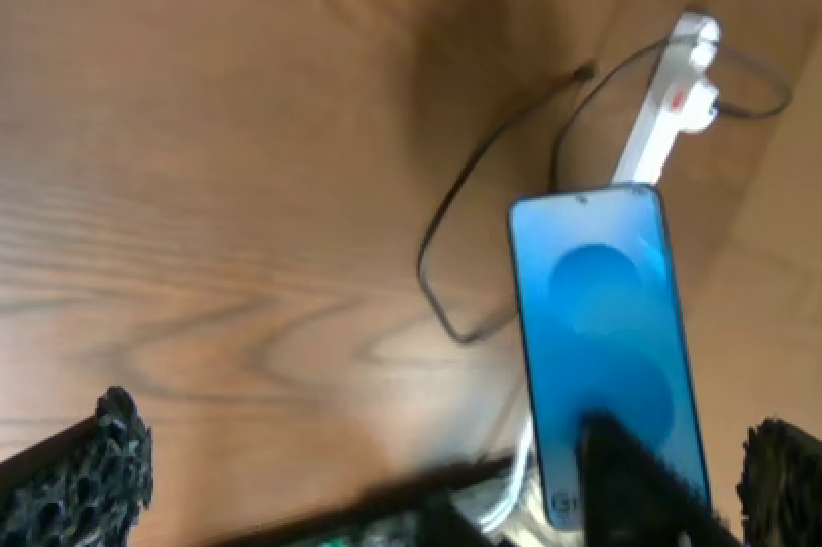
From the fingertips, the distance to the phone seen at (608,364) comes to 22.4 cm.
